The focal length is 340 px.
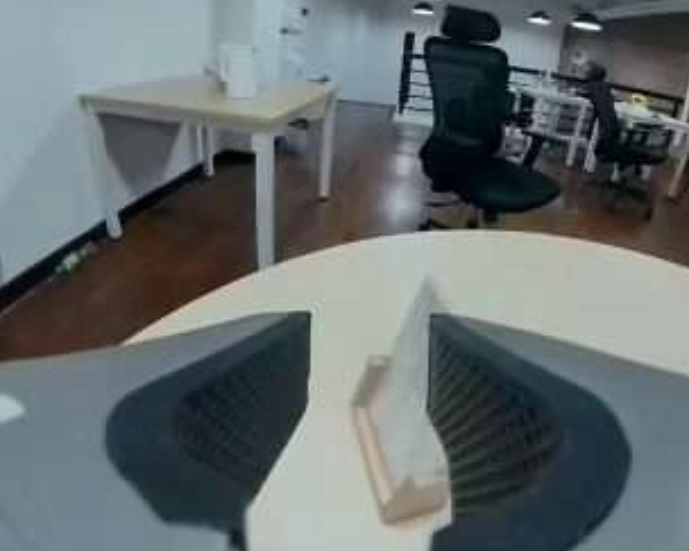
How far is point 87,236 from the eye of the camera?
147.3cm

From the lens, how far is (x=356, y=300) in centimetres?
40.9

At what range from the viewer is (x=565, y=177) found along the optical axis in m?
2.838

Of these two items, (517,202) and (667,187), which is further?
(667,187)

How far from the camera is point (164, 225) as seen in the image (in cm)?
175.9

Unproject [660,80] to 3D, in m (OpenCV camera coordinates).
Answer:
(4.487, -2.304, 3.109)

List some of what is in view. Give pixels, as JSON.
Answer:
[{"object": "small wooden holder", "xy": [409, 502]}]

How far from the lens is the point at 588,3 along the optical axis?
11.787 ft

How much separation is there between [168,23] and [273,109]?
110.9 cm

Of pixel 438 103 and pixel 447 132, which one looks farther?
pixel 438 103

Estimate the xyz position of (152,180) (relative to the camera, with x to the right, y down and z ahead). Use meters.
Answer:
(-1.133, -0.489, 1.824)

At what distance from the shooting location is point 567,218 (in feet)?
7.067

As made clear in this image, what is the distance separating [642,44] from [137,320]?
259.56 inches

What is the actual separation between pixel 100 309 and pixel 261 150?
0.899 meters

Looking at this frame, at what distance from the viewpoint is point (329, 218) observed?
2001 mm

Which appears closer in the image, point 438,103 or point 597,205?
point 438,103

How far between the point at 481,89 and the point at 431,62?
0.299m

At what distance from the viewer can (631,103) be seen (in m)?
2.555
